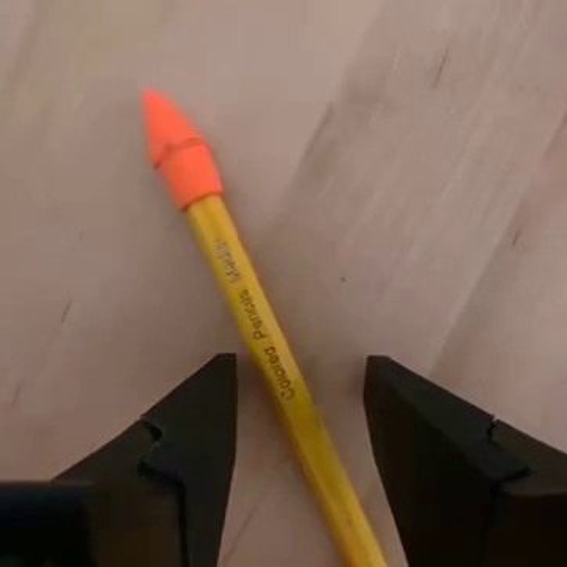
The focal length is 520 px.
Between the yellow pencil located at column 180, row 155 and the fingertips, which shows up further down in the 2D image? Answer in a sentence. The fingertips are further down in the 2D image.
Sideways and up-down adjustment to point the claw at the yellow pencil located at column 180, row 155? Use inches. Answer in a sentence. Lining up the fingers on the yellow pencil located at column 180, row 155 means moving them 1.0 inches to the left and 1.8 inches up.
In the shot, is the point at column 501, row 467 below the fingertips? Yes.
